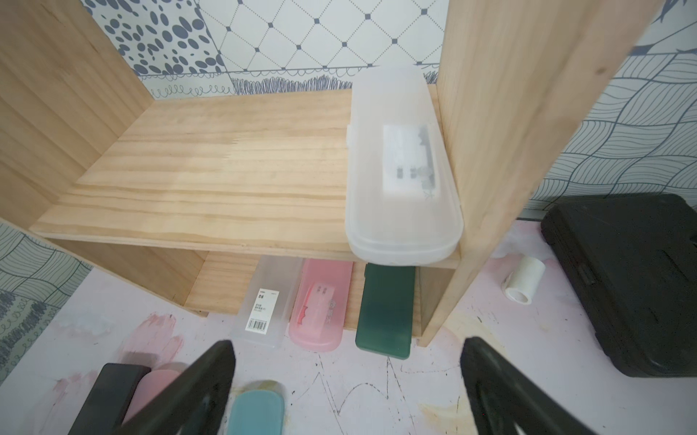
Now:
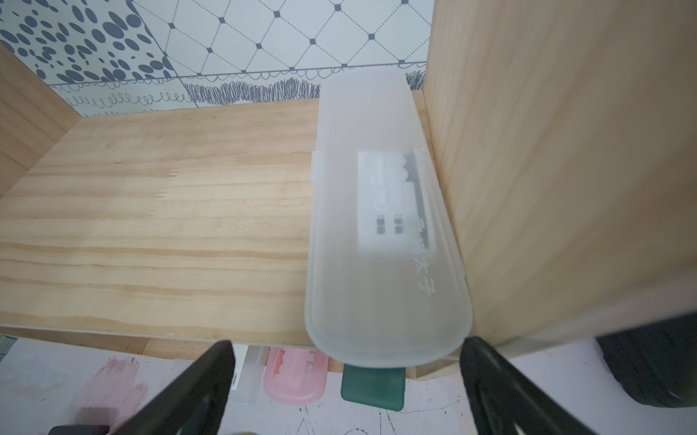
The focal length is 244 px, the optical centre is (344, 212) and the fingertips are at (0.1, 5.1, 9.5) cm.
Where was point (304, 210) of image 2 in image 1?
[339, 168]
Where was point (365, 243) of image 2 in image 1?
[388, 183]
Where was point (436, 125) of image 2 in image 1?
[445, 109]
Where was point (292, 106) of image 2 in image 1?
[327, 94]
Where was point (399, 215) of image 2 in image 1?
[414, 166]
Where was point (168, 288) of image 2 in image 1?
[239, 216]
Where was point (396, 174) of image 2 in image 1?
[412, 140]
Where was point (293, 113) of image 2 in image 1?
[329, 99]
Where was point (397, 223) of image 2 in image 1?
[412, 171]
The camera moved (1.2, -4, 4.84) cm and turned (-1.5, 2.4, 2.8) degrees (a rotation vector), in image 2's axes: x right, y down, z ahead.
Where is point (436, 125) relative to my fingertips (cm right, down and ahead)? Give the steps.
Match in image 1: (445, 109)
Lens distortion: small
With the camera's turn undone = (445, 109) rotated by (1.5, -2.4, -2.8) degrees = (429, 99)
Parallax in y = 99 − 125 = -26 px
Pixels from centre = 99 − 212 = -113 px
Depth = (focal length × move down − pixels from centre × move ahead) / parallax = (244 × (-4) − (-113) × 4.84) / (-26) = (-976 − (-546.92)) / (-26) = -429.08 / (-26) = 16.5 cm
Right of the camera ≈ 6.2 cm
Down from the camera ≈ -5.5 cm
Offset = (right, down, depth) − fingertips = (6.2, -5.5, 16.5) − (0.1, 5.1, 9.5) = (6.1, -10.6, 7.0) cm
If I closed now, would that point be between the fingertips? no
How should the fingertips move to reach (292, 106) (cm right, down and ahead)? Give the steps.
Match in image 1: (327, 94)
Lens distortion: small, but non-square pixels can throw off triangulation
Depth ≈ 23.3 cm
Right of the camera ≈ -5.0 cm
Down from the camera ≈ -9.5 cm
Offset = (right, down, depth) − fingertips = (-5.0, -9.5, 23.3) − (0.1, 5.1, 9.5) = (-5.1, -14.6, 13.8) cm
If I closed now, would that point be between the fingertips? no
